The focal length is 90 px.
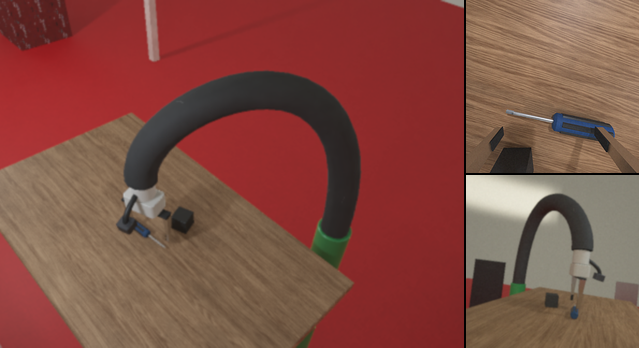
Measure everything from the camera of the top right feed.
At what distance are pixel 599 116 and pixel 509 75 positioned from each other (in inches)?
5.37

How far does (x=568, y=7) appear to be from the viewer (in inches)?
3.93

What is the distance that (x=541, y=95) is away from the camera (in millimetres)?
120

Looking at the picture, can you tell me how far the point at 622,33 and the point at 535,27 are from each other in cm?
10.1

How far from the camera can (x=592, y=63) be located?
0.115 metres

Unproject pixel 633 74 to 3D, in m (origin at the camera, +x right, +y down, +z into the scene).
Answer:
(0.099, -0.015, 0.120)

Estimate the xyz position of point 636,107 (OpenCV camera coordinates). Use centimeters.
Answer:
(11.2, 2.8, 13.0)

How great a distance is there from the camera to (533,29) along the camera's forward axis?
0.102 meters

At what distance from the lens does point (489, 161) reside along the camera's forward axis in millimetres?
141

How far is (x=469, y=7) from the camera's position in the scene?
93 millimetres

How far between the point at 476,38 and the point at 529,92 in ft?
0.304

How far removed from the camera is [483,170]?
14.4 centimetres

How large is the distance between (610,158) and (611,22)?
19.0cm

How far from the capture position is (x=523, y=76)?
0.113 m

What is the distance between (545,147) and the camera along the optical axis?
139 millimetres

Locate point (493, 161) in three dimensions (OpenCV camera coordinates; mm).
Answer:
(-101, 127, 141)
